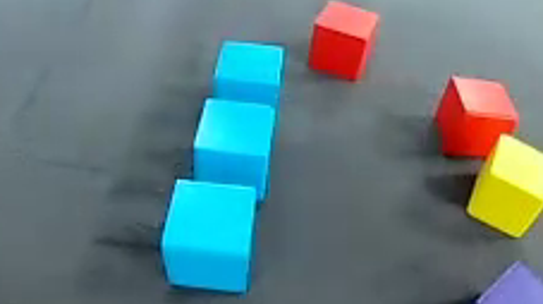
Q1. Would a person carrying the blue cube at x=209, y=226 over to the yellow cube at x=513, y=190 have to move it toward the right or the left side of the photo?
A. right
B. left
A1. A.

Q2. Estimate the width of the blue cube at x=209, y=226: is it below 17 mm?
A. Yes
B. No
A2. B.

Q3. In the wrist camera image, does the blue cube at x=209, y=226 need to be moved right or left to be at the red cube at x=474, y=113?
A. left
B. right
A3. B.

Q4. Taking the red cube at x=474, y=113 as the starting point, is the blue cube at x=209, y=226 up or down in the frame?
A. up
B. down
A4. B.

